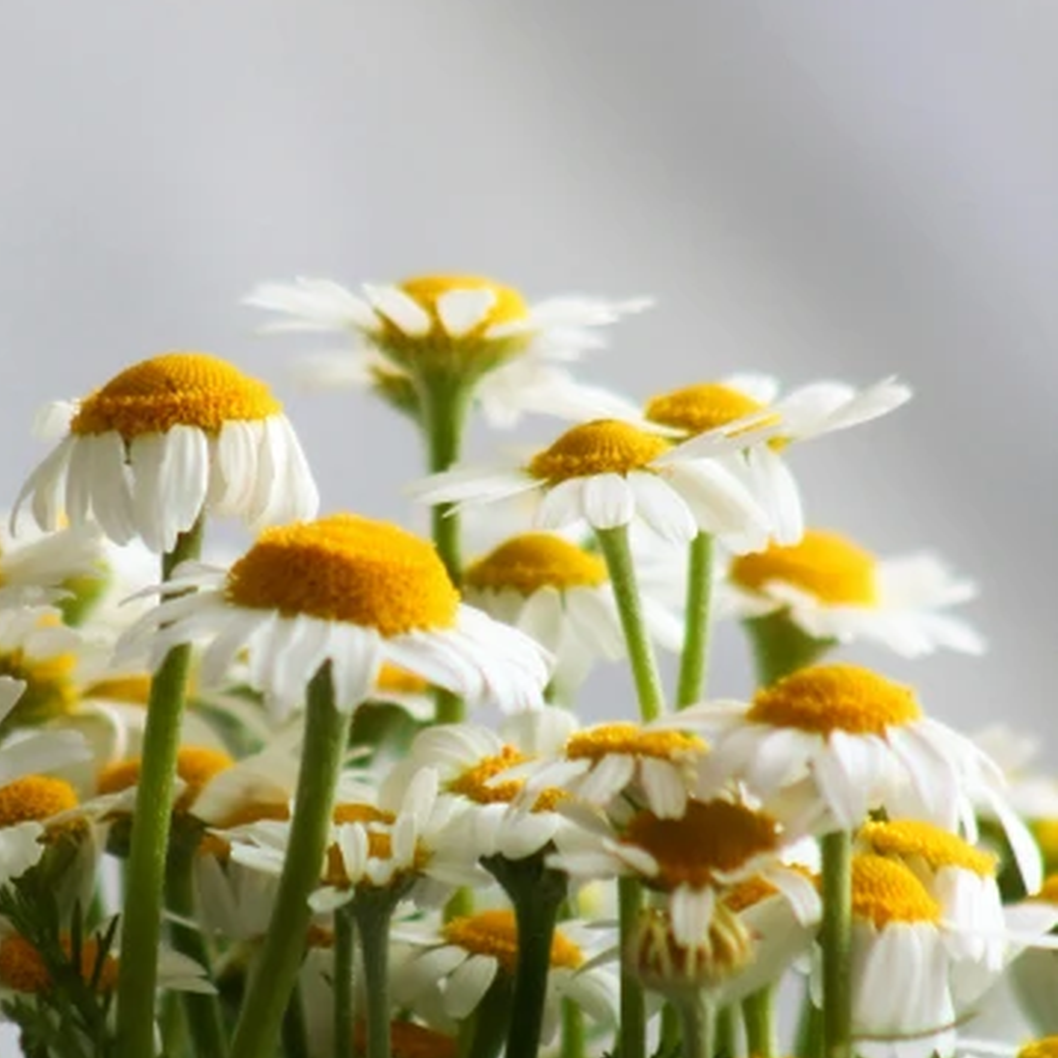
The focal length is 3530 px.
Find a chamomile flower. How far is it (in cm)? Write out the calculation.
Pixel: (338, 619)
Edges: (161, 601), (542, 651)
Size in pixels = √((542 − 161)² + (651 − 601)²) = 384 px
Physical size ≈ 2.6 cm
Depth = focal length × physical size ÷ size in pixels = 3530 × 2.6 ÷ 384 = 23.9 cm
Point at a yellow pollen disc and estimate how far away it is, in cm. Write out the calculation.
Pixel: (347, 577)
Edges: (234, 565), (456, 592)
Size in pixels = √((456 − 234)² + (592 − 565)²) = 224 px
Physical size ≈ 1.5 cm
Depth = focal length × physical size ÷ size in pixels = 3530 × 1.5 ÷ 224 = 23.6 cm
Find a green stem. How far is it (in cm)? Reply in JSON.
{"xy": [143, 1029], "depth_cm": 24.7}
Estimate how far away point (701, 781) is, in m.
0.229
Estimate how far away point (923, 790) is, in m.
0.226
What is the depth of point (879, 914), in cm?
24.1
